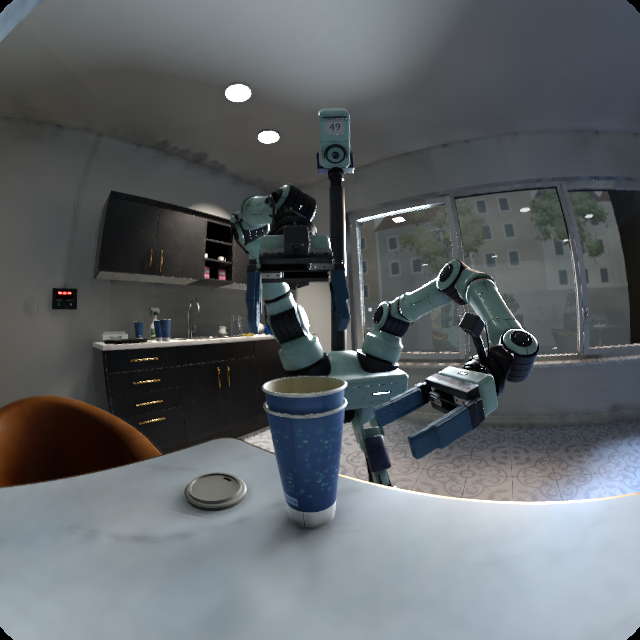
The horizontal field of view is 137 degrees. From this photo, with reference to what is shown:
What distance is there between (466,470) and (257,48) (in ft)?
10.132

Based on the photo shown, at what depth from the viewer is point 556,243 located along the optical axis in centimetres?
274.4

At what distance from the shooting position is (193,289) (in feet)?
7.925

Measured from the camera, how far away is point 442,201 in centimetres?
227.7

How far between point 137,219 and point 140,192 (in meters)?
0.536

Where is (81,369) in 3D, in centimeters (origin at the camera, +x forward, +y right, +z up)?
(147.8, -186.6, -38.7)

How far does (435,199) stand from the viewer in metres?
2.317

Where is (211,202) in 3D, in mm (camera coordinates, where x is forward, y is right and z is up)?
(2568, -1187, 1285)

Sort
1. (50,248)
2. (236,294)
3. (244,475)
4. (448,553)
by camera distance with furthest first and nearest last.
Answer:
(236,294) → (50,248) → (244,475) → (448,553)

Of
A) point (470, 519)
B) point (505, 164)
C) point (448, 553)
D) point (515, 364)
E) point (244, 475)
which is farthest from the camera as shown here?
point (505, 164)

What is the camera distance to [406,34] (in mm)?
929

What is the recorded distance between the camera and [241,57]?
1.123 m

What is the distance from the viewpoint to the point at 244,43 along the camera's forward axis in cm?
100.3

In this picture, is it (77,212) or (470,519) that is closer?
(470,519)

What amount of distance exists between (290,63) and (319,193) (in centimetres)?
183.7

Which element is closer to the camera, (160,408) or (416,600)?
(416,600)

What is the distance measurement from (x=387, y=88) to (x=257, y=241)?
191.7 cm

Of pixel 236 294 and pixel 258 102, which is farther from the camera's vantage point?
pixel 236 294

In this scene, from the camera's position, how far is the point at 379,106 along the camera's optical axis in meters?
1.712

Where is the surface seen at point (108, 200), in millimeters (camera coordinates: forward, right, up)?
(1424, -1590, 898)

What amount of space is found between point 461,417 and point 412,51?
84.40 inches

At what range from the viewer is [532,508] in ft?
0.640

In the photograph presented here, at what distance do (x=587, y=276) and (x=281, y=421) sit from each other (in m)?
4.580
